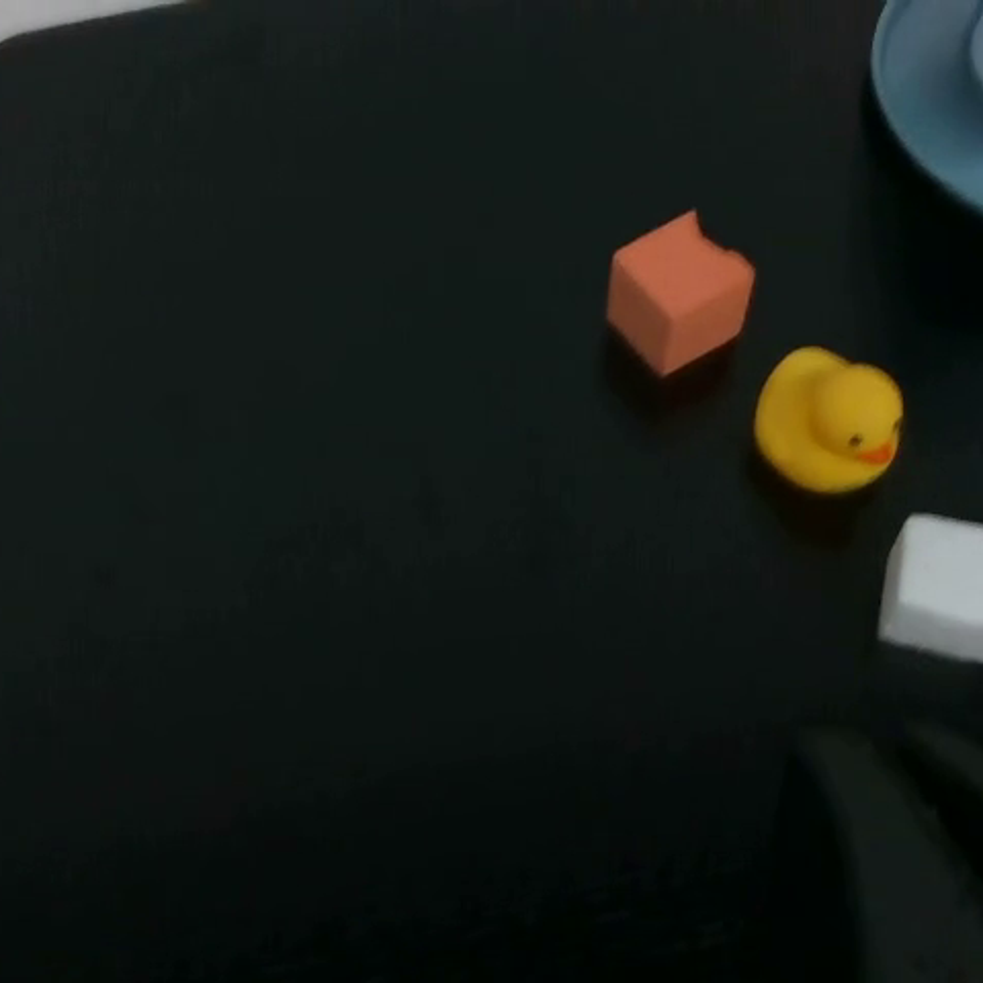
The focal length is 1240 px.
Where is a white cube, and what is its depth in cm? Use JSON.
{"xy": [949, 586], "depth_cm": 40.1}
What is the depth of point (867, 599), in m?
0.430
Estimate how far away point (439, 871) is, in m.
0.392
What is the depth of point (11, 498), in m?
0.483
